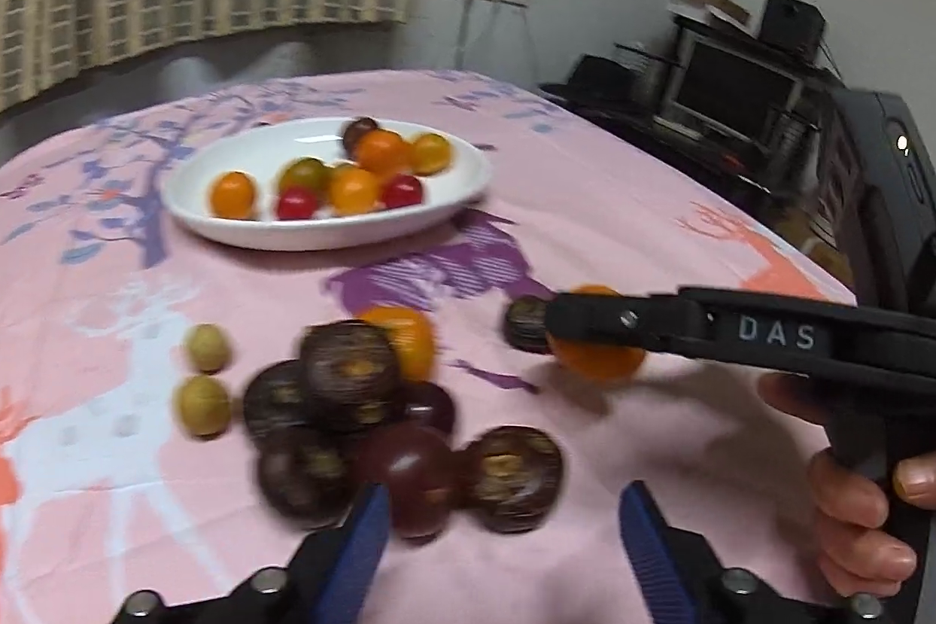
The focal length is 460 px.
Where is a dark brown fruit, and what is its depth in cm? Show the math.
Location: (511, 466)
Opposite edges: (512, 426), (512, 533)
Size in the image = 533 - 426 = 107 px
True size ~ 3.8 cm
Distance = focal length * true size / size in the image = 460 * 3.8 / 107 = 16.3 cm
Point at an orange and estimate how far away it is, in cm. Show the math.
Location: (411, 333)
Opposite edges: (384, 306), (432, 371)
Size in the image = sqrt((432 - 384)**2 + (371 - 306)**2) = 81 px
True size ~ 3.6 cm
Distance = focal length * true size / size in the image = 460 * 3.6 / 81 = 20.4 cm
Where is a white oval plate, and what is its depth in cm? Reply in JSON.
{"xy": [260, 153], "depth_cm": 34.5}
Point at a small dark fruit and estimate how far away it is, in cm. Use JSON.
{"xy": [306, 486], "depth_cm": 13.8}
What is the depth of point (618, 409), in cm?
21.9
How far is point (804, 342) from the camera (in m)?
0.10
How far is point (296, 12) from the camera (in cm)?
73.5
